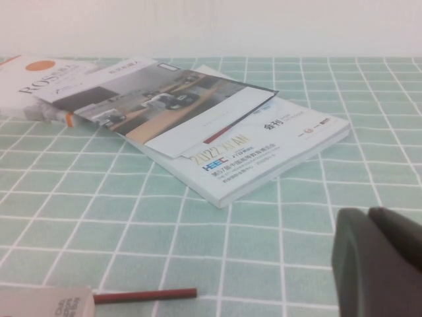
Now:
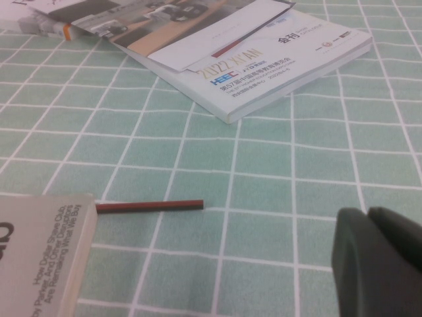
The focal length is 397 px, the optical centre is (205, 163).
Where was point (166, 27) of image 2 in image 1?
[161, 115]
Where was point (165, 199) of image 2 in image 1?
[160, 287]
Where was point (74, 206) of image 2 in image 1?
[73, 299]
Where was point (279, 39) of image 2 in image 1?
[265, 126]
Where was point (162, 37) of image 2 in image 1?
[158, 125]
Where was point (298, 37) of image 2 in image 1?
[282, 123]
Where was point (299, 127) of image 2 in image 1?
[285, 211]
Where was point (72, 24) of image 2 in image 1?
[74, 113]
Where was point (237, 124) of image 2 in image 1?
[227, 209]
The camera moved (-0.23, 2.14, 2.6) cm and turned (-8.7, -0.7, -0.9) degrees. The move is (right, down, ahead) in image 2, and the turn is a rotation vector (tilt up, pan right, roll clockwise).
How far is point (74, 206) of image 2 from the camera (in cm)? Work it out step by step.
Match in image 1: (73, 299)
Lens distortion: small
Corrected for the turn = (73, 299) rotated by (8.7, 0.7, 0.9) degrees = (82, 232)
Parallax in y = 232 - 206 = 26 px
Pixels from centre = 232 - 163 = 69 px
Depth = (focal length * move down - pixels from centre * move ahead) / parallax = (397 * 2.14 - 69 * 2.6) / 26 = (849.58 - 179.4) / 26 = 670.18 / 26 = 25.8 cm
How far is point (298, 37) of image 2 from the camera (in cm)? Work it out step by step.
Match in image 1: (282, 123)
Lens distortion: small
Corrected for the turn = (282, 123) rotated by (8.7, 0.7, 0.9) degrees = (290, 62)
Parallax in y = 62 - 37 = 25 px
Pixels from centre = 62 - 163 = -101 px
Depth = (focal length * move down - pixels from centre * move ahead) / parallax = (397 * 2.14 - (-101) * 2.6) / 25 = (849.58 - (-262.6)) / 25 = 1112.18 / 25 = 44.5 cm
